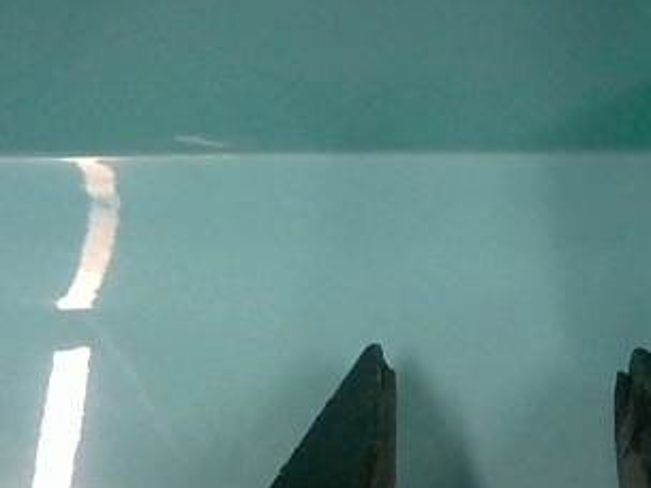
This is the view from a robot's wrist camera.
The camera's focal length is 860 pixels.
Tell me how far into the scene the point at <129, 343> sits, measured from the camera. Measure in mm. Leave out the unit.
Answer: 114
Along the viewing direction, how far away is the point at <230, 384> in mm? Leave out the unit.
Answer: 110
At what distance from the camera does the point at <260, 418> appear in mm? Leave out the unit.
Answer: 108
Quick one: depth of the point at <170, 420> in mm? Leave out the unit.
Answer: 110
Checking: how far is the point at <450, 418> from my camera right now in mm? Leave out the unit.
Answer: 105
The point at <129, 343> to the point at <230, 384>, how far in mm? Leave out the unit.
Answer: 15
